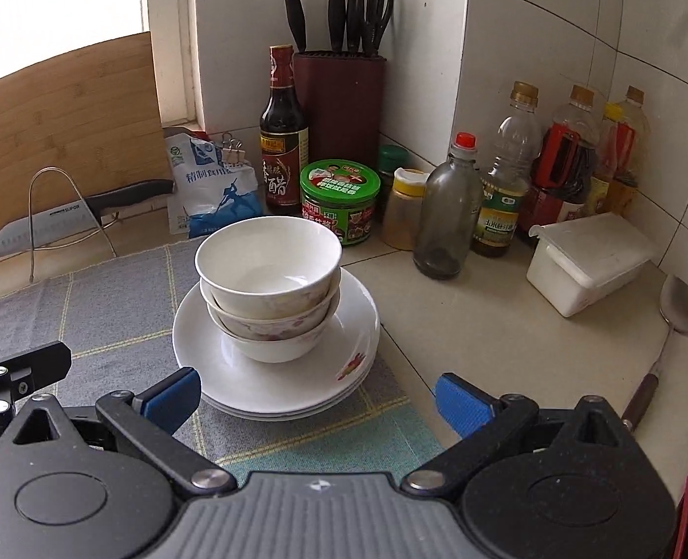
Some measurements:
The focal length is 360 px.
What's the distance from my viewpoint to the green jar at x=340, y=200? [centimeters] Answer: 42.9 cm.
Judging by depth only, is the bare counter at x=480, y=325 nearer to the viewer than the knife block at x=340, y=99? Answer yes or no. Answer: yes
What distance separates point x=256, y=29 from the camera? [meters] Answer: Roughly 0.442 m from the viewpoint.
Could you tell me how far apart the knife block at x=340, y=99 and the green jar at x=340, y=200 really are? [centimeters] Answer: It's about 15.8 cm.
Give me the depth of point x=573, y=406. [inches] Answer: Point x=573, y=406 sits about 11.7 in away.
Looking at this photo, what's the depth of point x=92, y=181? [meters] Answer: Depth: 0.401 m.
